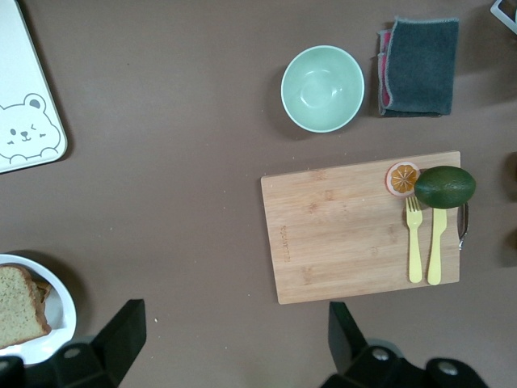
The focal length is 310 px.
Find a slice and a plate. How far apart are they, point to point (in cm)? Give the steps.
Slice: at (22, 309), depth: about 52.9 cm
Plate: at (60, 309), depth: about 57.9 cm
Difference across the image: about 3.8 cm
Depth difference = 57.9 - 52.9 = 5.0 cm
Distance = sqrt(difference across the image^2 + depth difference^2) = sqrt(3.8^2 + 5.0^2) = 6.3 cm
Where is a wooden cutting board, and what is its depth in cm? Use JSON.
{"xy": [338, 230], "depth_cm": 53.8}
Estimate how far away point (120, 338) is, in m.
0.123
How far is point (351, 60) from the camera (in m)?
0.441
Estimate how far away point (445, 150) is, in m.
0.517
